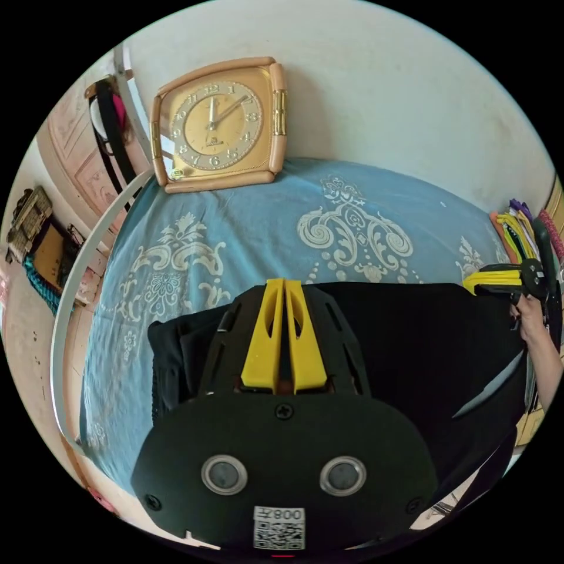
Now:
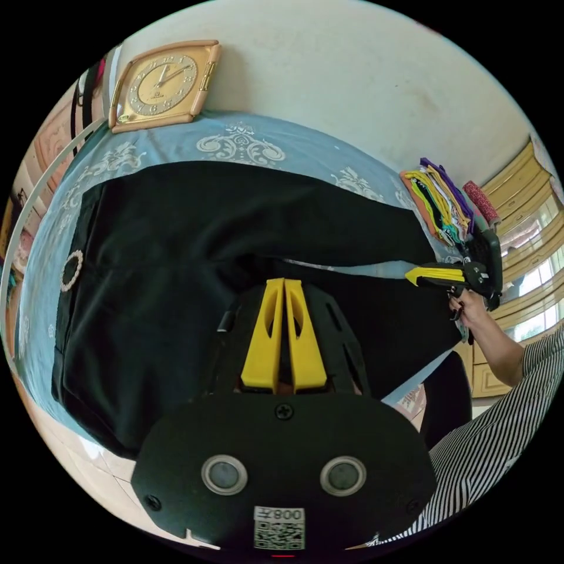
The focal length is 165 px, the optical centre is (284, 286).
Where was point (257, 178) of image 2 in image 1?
[398, 305]
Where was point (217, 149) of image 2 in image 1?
[330, 243]
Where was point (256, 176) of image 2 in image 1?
[396, 302]
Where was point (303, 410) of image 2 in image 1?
on the gripper
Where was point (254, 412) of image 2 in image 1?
on the gripper
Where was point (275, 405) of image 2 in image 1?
on the gripper
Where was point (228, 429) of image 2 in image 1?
on the gripper
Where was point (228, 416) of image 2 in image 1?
on the gripper
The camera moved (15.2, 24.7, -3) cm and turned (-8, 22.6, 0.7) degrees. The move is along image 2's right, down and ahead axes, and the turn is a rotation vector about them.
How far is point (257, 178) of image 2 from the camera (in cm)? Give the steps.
Same point in image 1: (398, 305)
Lens distortion: too large to triangulate
Depth by eye ≈ 33.7 cm
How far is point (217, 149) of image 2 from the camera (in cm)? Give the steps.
Same point in image 1: (330, 243)
Lens distortion: too large to triangulate
Depth by eye ≈ 33.9 cm
